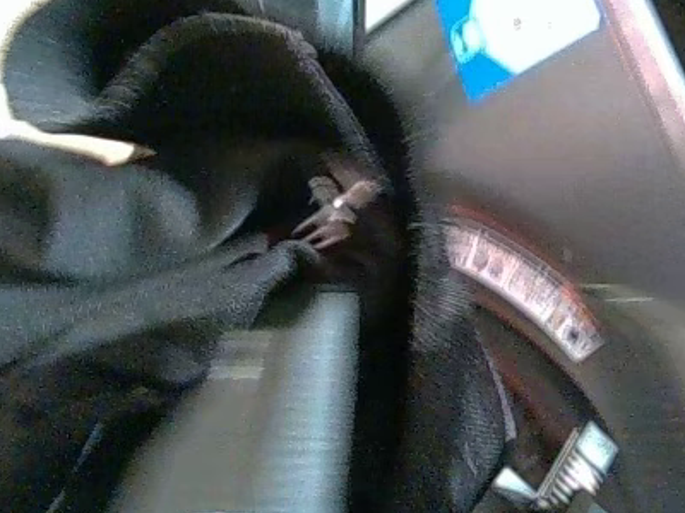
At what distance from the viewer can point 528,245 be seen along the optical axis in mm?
296

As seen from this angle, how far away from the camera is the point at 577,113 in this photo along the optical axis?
0.275 metres

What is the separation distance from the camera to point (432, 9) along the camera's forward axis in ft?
0.990

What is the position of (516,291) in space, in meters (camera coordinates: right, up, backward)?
(0.079, -0.016, -0.302)

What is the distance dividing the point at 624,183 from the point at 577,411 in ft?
0.326

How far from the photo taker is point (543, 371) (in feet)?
0.967

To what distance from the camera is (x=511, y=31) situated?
292mm

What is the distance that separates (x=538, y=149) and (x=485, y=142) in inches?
1.05

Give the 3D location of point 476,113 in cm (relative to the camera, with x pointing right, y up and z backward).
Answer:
(6.2, 6.6, -30.7)

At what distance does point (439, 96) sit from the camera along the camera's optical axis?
319mm

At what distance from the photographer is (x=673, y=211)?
251 millimetres

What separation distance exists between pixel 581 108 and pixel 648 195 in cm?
4.6

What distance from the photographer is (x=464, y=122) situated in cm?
31.1

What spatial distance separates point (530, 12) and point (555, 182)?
7.5 centimetres

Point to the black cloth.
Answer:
(103, 253)
